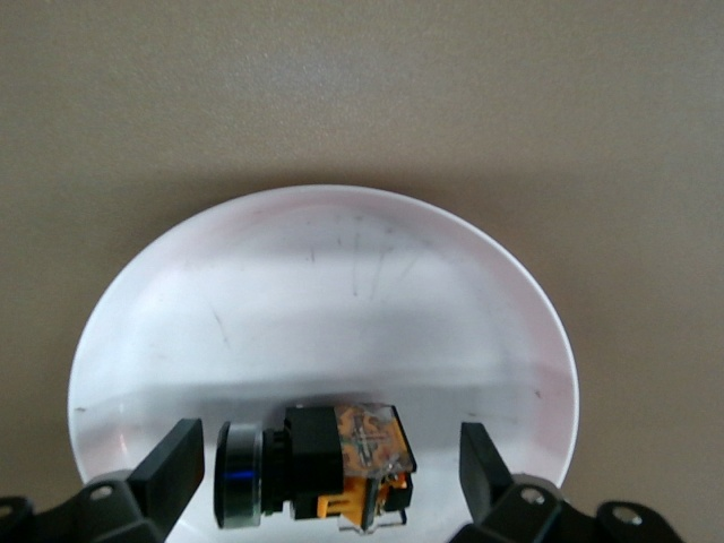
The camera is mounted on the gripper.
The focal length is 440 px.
the orange switch at (318, 463) depth estimate:
14.6 centimetres
the surface at (145, 98) distance to camera:
14.4 centimetres
the surface at (106, 184) observed depth:
15.1 centimetres
farther item, the surface at (493, 481) vs the surface at (577, 405):
the surface at (577, 405)
the surface at (407, 91) z distance from camera:
14.6 centimetres
depth at the surface at (140, 450):
17.3 centimetres
the surface at (416, 194) depth estimate:
15.6 centimetres
